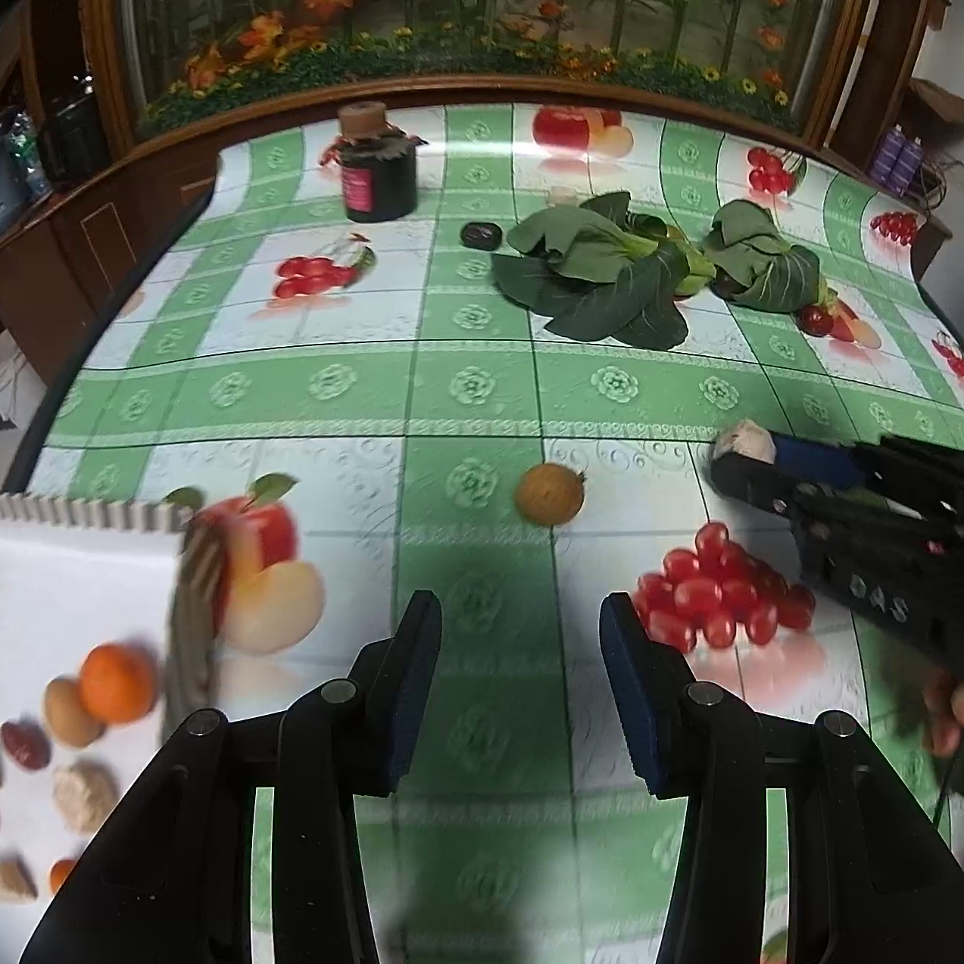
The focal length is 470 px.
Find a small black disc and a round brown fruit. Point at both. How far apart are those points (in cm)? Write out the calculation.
Small black disc: at (481, 236), depth ~ 26.4 cm
Round brown fruit: at (548, 493), depth ~ 16.3 cm
Offset in the image plane ~ 16.7 cm
Depth offset = 26.4 - 16.3 = 10.1 cm
Total distance = sqrt(offset in the image plane**2 + depth offset**2) = sqrt(16.7**2 + 10.1**2) = 19.5 cm
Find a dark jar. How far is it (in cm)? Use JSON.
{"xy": [378, 171], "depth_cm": 25.4}
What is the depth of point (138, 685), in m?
0.12
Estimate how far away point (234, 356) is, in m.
0.21
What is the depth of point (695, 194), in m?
0.35
